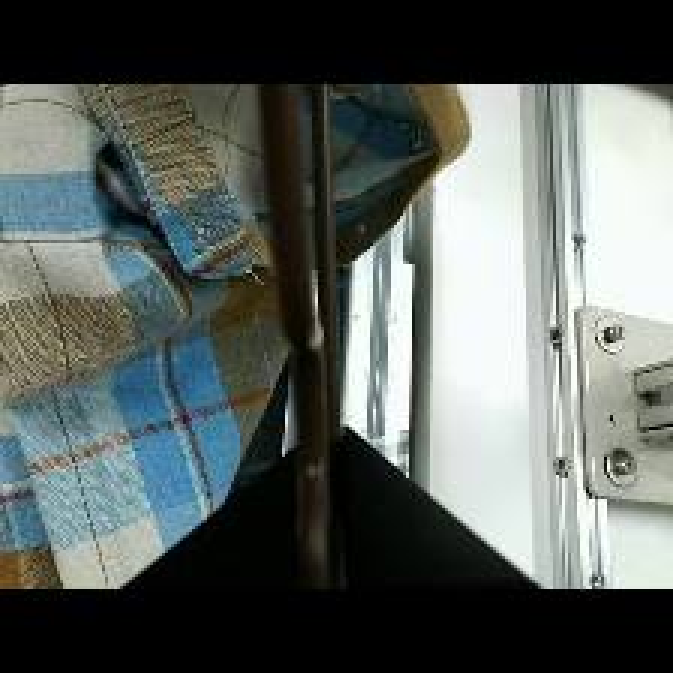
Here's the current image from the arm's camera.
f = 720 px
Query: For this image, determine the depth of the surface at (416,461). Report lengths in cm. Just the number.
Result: 33.6
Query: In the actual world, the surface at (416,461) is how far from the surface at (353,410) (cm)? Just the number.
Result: 3.8
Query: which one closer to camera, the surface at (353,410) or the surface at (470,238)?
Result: surface at (353,410)
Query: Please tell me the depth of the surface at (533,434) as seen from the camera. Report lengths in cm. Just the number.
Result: 36.7
